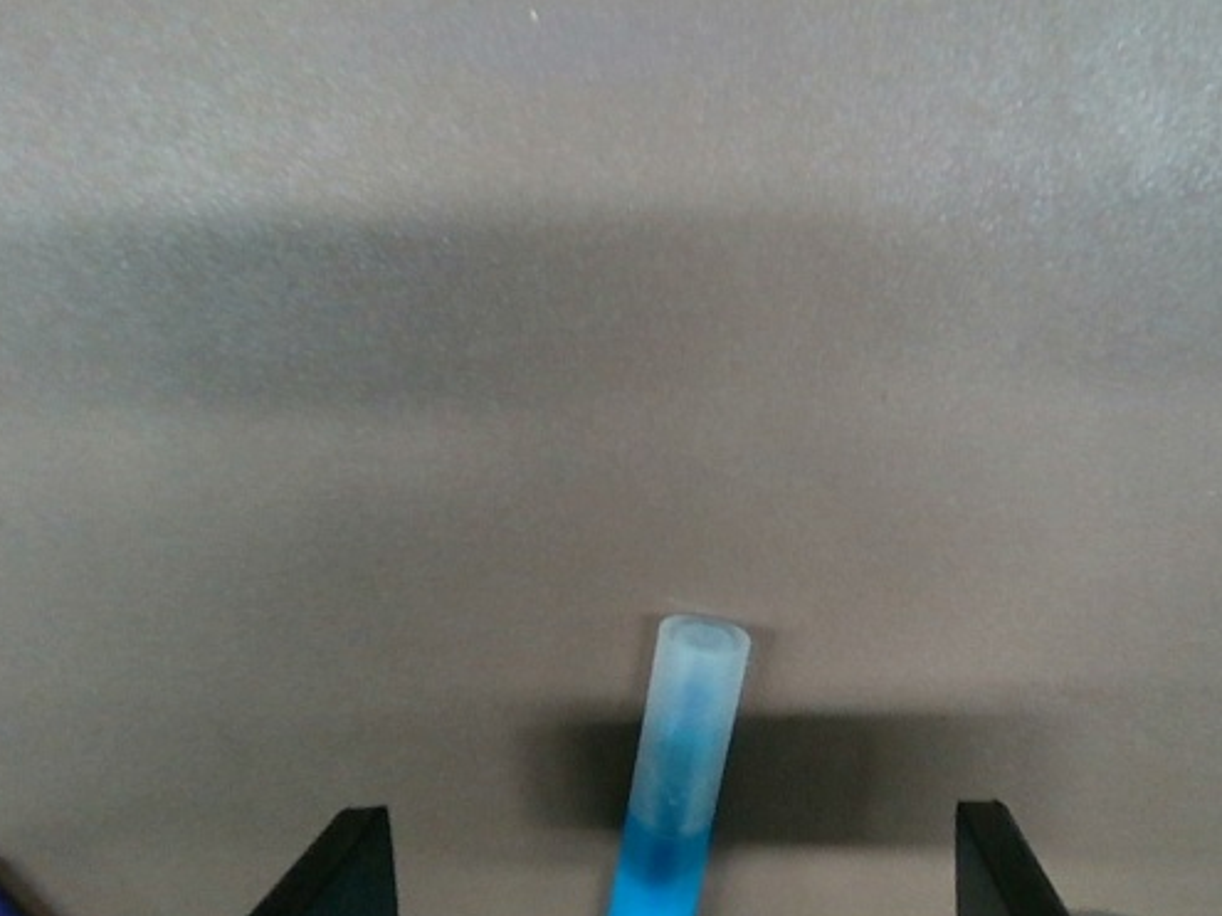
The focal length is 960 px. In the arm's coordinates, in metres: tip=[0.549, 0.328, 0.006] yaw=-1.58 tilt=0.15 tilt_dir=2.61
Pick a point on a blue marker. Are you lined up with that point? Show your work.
Blue marker: at (667, 865)
Where the gripper would land: (676, 820)
Error right in the picture ~ -0.001 m
Error up in the picture ~ -0.004 m
Picture right, in the arm's axes = (cos(yaw), sin(yaw)) = (cos(-1.58), sin(-1.58)) = (-0.009, -1.000)
Picture up, in the arm's axes = (-sin(yaw), cos(yaw)) = (1.000, -0.009)
Move = error right * picture right + error up * picture up = -0.001 * (-0.009, -1.000) + (-0.004) * (1.000, -0.009) = (-0.004, 0.001) m
Goal = tip + move = (0.549, 0.328) + (-0.004, 0.001) = (0.545, 0.329) m
Distance to move = sqrt((-0.004)**2 + 0.001**2) = 0.004 m
Lined up (within 0.02 m)? 0.004 < 0.02, so yes
